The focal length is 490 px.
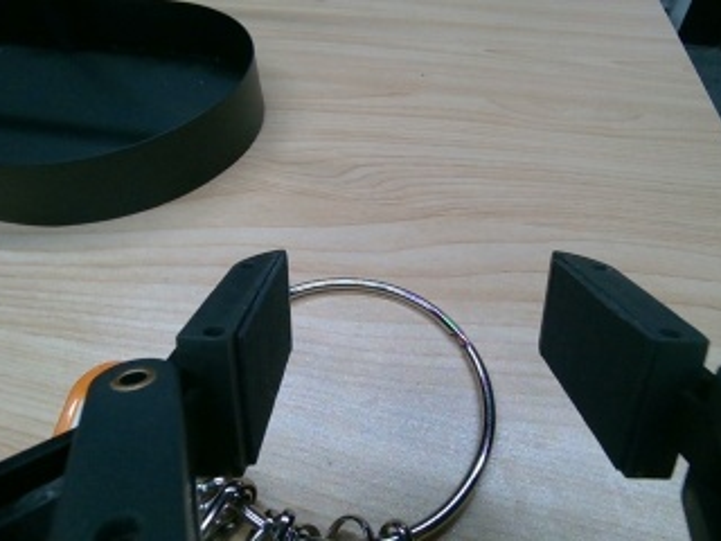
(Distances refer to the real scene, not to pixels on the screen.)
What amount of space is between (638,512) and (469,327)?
0.222 feet

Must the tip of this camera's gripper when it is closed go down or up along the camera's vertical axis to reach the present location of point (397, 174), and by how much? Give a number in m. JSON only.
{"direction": "up", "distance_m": 0.049}

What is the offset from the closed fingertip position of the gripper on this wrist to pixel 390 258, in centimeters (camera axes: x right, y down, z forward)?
(-0.1, -1.1, 7.1)

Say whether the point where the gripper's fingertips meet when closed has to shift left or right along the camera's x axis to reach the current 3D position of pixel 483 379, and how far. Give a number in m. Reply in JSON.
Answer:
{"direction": "right", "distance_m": 0.024}

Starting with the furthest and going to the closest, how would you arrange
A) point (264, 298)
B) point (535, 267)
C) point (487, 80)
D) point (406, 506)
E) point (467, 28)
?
point (467, 28)
point (487, 80)
point (535, 267)
point (406, 506)
point (264, 298)

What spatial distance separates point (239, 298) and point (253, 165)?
6.06 inches

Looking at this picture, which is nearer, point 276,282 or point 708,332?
point 276,282

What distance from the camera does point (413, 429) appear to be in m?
0.14

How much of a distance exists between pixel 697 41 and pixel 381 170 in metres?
2.07

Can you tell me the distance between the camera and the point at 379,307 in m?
0.17

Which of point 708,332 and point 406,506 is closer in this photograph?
point 406,506

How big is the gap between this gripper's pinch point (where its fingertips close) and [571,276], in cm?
3.5

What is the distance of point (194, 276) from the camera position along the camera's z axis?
0.593ft

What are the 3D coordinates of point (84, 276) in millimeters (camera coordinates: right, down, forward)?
(-101, 2, 182)

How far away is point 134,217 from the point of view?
20.3 centimetres

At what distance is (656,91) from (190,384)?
29.1 cm

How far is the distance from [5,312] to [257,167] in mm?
110

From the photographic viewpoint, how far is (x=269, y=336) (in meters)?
0.09

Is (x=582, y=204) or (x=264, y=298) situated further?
(x=582, y=204)

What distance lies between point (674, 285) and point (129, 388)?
17.7cm

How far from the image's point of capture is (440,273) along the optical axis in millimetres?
177

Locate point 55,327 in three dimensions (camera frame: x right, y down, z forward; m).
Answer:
(-0.102, 0.019, 0.167)

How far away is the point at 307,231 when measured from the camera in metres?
0.20

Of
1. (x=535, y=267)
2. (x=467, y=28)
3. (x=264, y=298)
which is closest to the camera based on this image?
(x=264, y=298)

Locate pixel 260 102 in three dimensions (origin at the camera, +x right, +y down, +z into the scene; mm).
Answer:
(-49, -82, 242)

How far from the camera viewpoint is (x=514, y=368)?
0.492 feet

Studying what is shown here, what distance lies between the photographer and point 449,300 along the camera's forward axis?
16.9 centimetres
